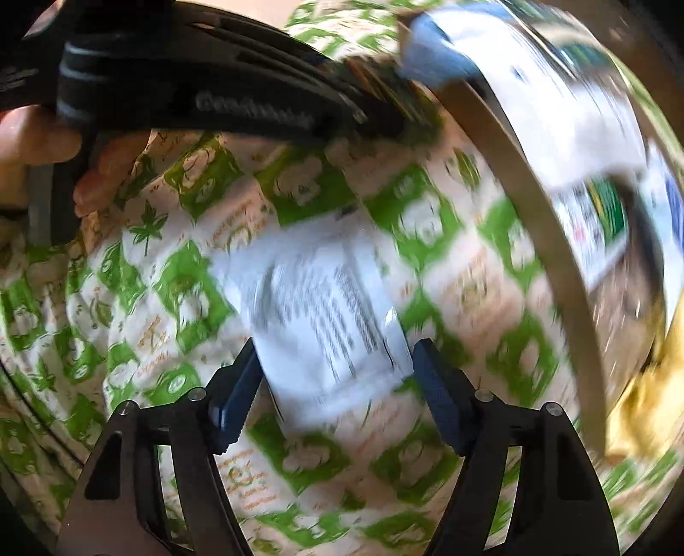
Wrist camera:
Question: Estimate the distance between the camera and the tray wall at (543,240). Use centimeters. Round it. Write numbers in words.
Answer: Nine centimetres.

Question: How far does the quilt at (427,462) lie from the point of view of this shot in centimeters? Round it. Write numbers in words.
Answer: Nine centimetres.

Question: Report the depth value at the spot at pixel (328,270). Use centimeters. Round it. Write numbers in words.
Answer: Ten centimetres.

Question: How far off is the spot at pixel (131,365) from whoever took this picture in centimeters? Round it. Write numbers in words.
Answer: Ten centimetres.

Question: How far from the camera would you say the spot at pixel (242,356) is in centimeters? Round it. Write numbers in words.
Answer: Nine centimetres.

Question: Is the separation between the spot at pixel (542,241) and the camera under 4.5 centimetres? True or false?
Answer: False.

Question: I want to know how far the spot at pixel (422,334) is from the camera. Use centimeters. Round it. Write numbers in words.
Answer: Ten centimetres.

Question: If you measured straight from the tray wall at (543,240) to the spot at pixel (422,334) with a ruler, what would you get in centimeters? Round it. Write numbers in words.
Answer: Seven centimetres.

